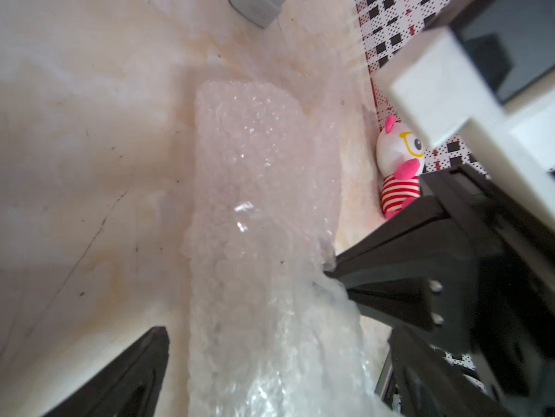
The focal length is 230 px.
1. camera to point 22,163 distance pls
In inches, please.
4 inches
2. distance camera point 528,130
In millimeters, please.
74 millimeters
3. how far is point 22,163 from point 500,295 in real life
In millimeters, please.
208 millimeters
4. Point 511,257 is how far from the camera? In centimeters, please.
9 centimeters
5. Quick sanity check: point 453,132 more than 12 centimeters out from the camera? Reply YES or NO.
NO
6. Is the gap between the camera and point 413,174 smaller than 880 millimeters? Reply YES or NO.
YES
